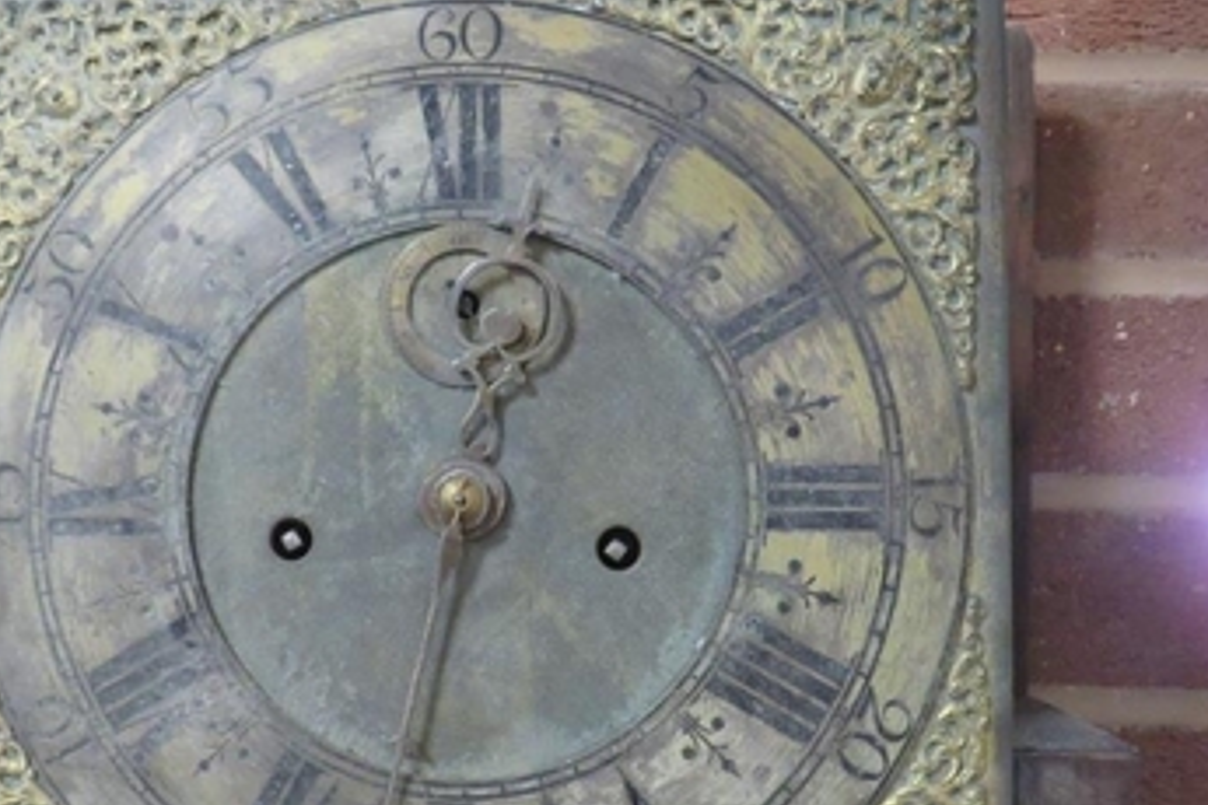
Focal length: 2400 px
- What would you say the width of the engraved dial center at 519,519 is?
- 6.1 inches or so.
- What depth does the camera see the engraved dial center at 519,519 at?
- It's about 26.7 inches away.
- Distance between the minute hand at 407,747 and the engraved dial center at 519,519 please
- Estimated: 2.8 inches.
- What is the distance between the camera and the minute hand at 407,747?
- Depth: 26.6 inches.
